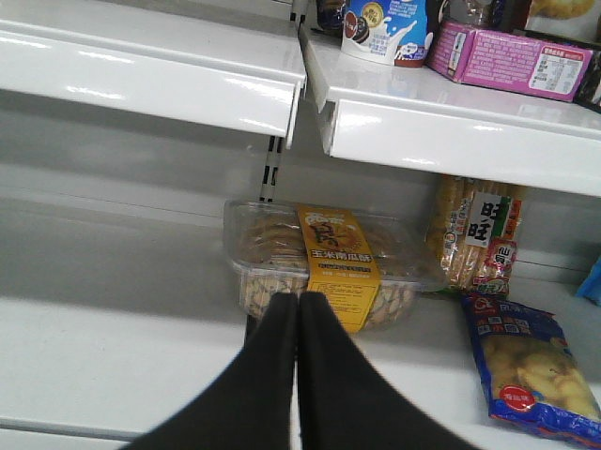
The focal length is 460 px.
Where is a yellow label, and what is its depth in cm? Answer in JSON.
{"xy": [324, 258], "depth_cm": 47.7}
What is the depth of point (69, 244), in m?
0.582
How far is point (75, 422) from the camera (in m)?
0.374
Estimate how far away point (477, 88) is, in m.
0.311
